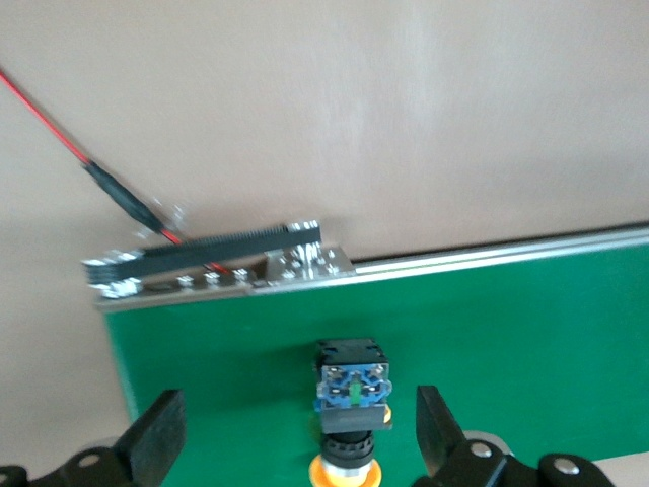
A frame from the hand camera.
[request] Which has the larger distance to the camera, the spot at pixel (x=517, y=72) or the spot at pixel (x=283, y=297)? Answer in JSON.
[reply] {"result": "spot at pixel (x=517, y=72)"}
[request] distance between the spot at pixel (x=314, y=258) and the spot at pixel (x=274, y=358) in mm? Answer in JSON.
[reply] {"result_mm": 63}
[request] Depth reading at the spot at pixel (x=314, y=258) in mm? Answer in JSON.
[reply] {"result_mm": 237}
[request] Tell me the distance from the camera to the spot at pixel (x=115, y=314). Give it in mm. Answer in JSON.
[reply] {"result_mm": 199}
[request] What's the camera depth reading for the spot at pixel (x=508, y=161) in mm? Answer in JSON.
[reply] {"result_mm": 276}
